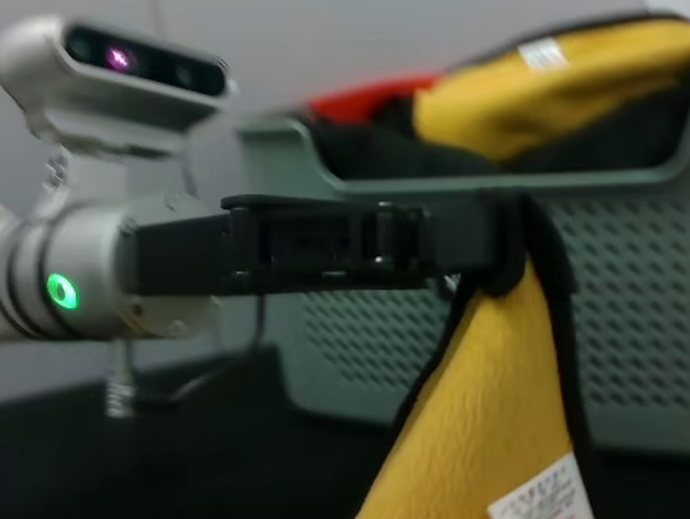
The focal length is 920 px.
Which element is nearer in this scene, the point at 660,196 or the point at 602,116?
the point at 660,196

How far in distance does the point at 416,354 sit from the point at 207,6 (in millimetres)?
313

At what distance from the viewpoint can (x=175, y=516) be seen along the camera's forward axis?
19.16 inches

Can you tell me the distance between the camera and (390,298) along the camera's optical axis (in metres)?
0.500

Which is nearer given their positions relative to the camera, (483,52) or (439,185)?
(439,185)

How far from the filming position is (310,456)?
1.743 ft

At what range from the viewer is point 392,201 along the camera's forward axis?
47.9 centimetres

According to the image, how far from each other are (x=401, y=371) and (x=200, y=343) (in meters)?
0.245

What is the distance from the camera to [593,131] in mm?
478

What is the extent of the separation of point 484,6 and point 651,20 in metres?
0.198

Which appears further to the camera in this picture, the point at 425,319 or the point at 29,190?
the point at 29,190

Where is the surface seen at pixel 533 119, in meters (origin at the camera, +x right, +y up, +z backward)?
(0.104, 0.077, -0.506)

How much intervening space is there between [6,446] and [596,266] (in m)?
0.393

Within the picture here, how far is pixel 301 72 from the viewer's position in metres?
0.690

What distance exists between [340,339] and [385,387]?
38 millimetres

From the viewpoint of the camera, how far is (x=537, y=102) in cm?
50.5

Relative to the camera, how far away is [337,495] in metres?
0.484

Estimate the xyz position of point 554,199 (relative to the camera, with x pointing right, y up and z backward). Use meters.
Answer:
(0.101, 0.029, -0.440)

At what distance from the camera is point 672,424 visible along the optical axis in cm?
45.5

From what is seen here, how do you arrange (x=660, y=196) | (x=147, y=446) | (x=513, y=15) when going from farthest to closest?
(x=513, y=15), (x=147, y=446), (x=660, y=196)

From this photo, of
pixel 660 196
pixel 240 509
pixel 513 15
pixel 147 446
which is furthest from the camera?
pixel 513 15

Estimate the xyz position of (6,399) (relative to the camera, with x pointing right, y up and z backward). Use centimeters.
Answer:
(-24.3, -10.1, -67.7)

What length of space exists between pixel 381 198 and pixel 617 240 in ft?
0.403
